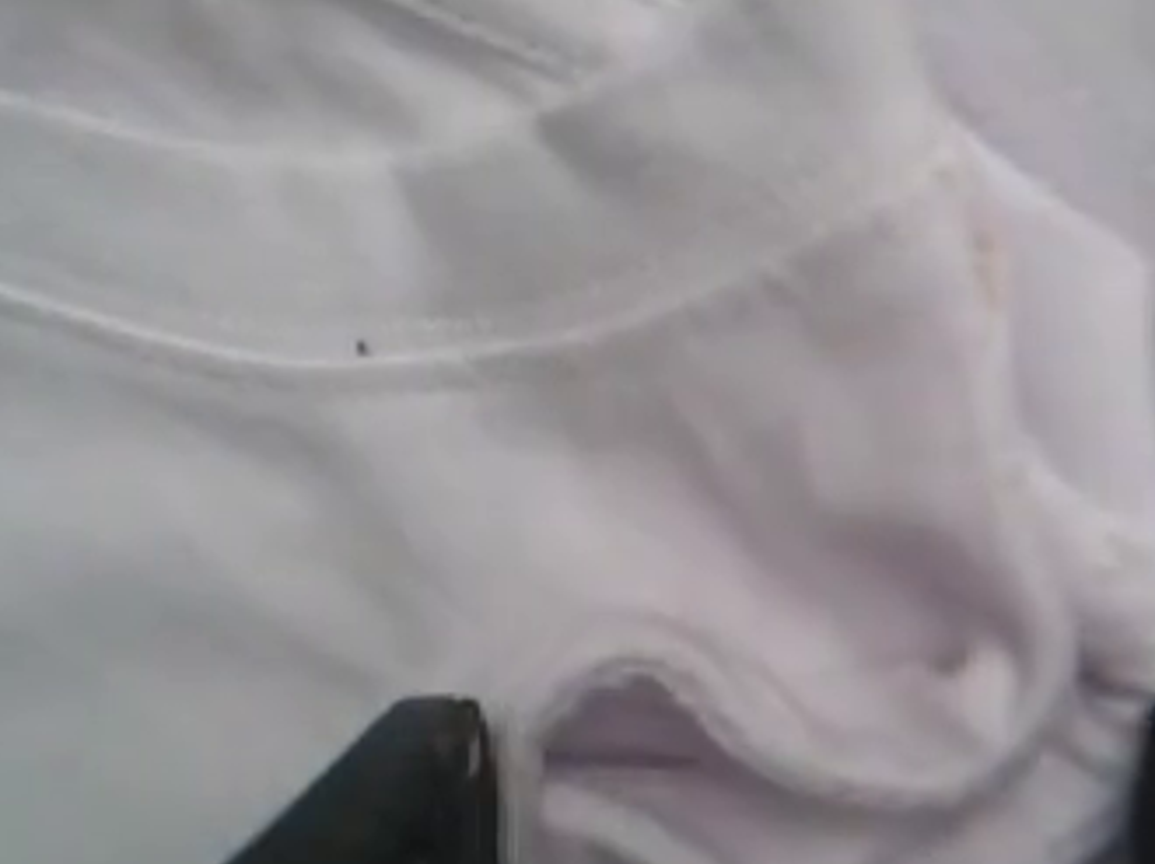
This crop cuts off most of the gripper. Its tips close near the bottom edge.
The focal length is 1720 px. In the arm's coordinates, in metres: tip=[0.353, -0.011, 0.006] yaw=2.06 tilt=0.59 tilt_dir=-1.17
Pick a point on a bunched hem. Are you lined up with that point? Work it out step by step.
Bunched hem: at (848, 746)
Going straight down, the gripper lands at: (829, 833)
Error right in the image ≈ 0.002 m
Error up in the image ≈ 0.007 m
Image right, in the arm's axes = (cos(yaw), sin(yaw)) = (cos(2.06), sin(2.06)) = (-0.470, 0.883)
Image up, in the arm's axes = (-sin(yaw), cos(yaw)) = (-0.883, -0.470)
Move = error right * image right + error up * image up = 0.002 * (-0.470, 0.883) + 0.007 * (-0.883, -0.470) = (-0.007, -0.002) m
Target = tip + move = (0.353, -0.011) + (-0.007, -0.002) = (0.346, -0.013) m
Length of the move = sqrt((-0.007)^2 + (-0.002)^2) = 0.007 m
Lined up (within 0.02 m)? 0.007 < 0.02, so yes
